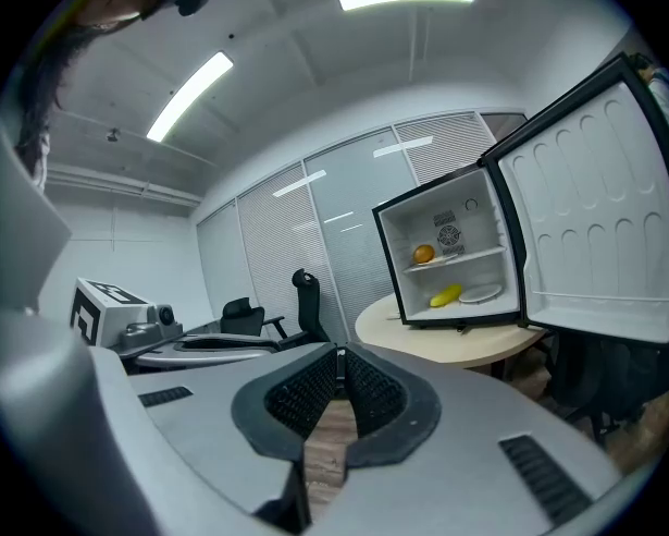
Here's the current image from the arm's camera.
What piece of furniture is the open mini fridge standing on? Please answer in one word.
Table
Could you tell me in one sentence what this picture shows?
A wide-angle view past a gripper shows an office-like room with dark chairs, glass partitions with blinds, and an open mini fridge holding some fruit on a round table.
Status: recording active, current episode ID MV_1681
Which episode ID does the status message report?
MV_1681
Say the depth of the orange at (423,254).
0.55 m
